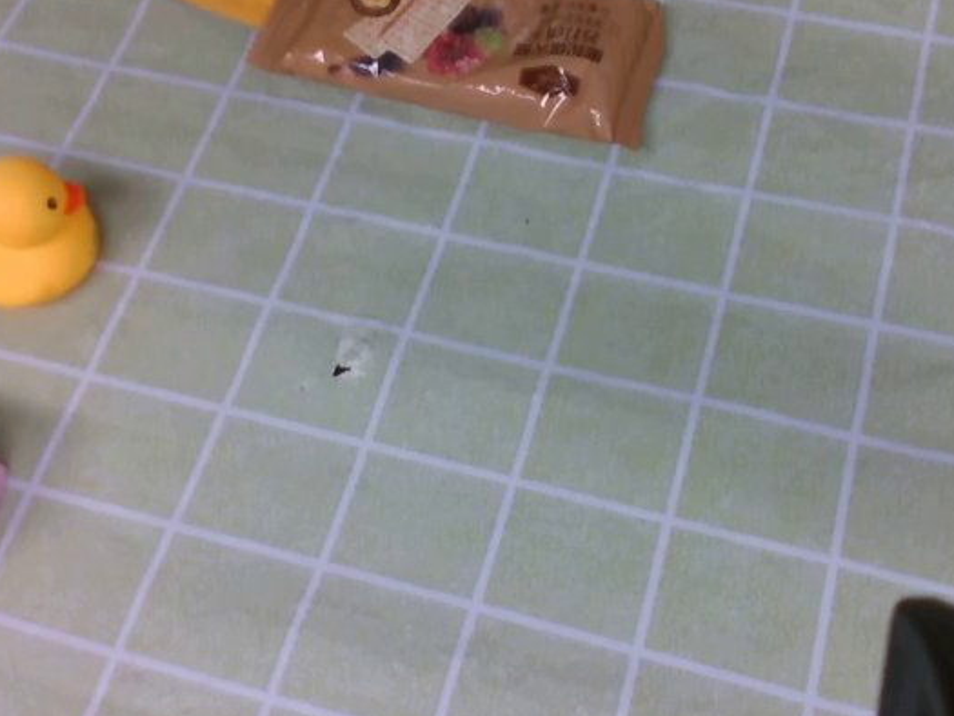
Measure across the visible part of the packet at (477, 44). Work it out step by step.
Real span: about 14.1 cm
Edges: (273, 9), (657, 75)
Span in pixels = sqrt((657 - 273)^2 + (75 - 9)^2) = 390 px
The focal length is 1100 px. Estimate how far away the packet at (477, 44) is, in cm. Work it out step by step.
Depth = focal length * real span / span in pixels = 1100 * 14.1 / 390 = 39.8 cm
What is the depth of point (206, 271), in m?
0.37
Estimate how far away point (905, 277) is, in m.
0.36
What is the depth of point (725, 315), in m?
0.35
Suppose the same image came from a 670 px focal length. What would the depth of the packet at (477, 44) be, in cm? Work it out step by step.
Depth = focal length * real span / span in pixels = 670 * 14.1 / 390 = 24.2 cm
